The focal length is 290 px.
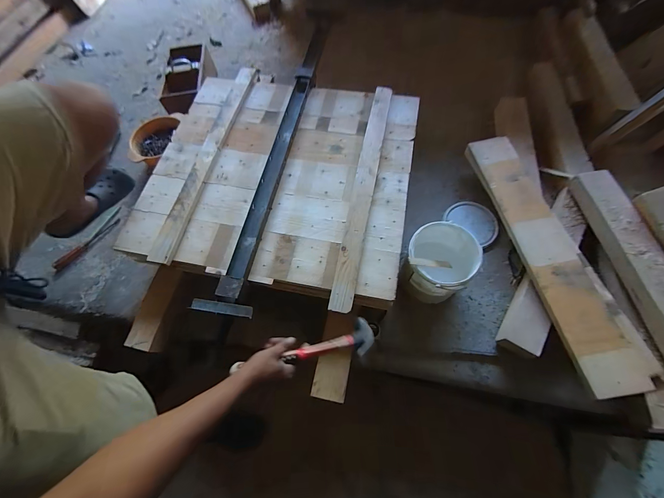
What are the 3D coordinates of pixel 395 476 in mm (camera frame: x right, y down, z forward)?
(211, 763, 970)

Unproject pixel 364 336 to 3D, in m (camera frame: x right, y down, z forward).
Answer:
(0.061, 0.165, 0.545)

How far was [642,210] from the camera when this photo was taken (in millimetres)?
808

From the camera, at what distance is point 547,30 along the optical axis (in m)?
1.262

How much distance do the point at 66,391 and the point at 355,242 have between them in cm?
63.4

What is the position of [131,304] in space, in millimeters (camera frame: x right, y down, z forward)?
(-661, 185, 956)

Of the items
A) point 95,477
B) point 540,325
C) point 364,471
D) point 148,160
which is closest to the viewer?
point 95,477

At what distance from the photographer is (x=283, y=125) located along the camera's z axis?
0.997 m

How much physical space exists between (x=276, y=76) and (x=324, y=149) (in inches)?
27.44

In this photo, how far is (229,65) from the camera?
1.497 meters

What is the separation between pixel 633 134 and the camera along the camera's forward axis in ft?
3.734

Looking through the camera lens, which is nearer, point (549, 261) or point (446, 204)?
point (549, 261)

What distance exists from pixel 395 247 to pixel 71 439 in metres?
0.723

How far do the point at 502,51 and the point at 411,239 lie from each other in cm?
113.8

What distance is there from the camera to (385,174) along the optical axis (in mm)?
892

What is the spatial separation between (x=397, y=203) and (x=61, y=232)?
0.931m

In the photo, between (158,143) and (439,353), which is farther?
(158,143)

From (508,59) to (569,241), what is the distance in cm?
92.2

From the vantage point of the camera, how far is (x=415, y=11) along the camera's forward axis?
1.581m

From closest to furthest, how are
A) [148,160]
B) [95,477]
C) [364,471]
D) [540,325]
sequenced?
[95,477]
[540,325]
[364,471]
[148,160]

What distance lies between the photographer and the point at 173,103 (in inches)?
45.89

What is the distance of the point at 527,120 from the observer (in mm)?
1075
